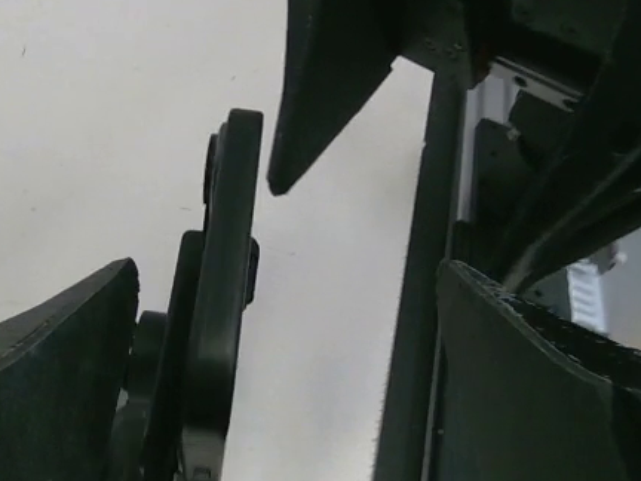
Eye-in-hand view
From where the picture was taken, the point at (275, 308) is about 39.5 centimeters away.
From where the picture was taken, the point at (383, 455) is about 36.4 centimeters away.
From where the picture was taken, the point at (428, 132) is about 55.3 centimeters away.
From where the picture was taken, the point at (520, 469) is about 10.1 centimeters away.
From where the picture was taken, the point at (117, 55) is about 48.4 centimeters away.
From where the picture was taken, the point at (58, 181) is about 39.7 centimeters away.
